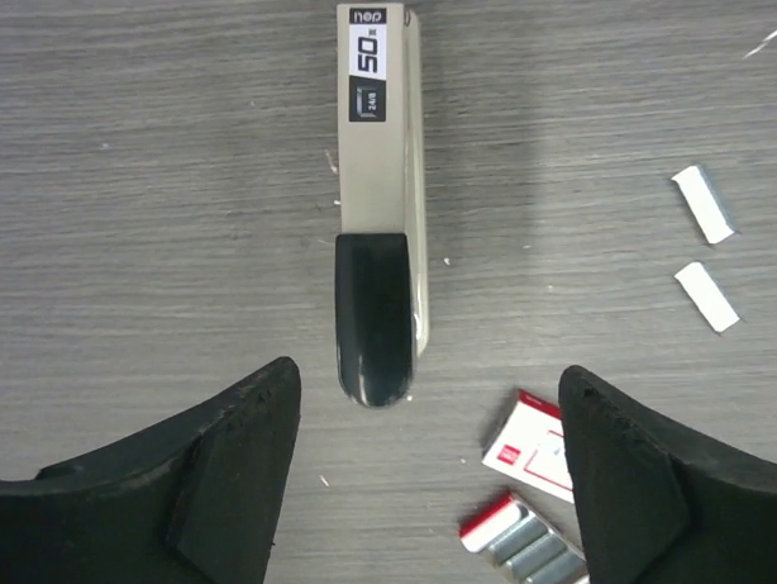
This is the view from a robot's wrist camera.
(1) Fingertips to the stapler at [381, 243], what's the distance, in cm? Digits only.
Solution: 6.0
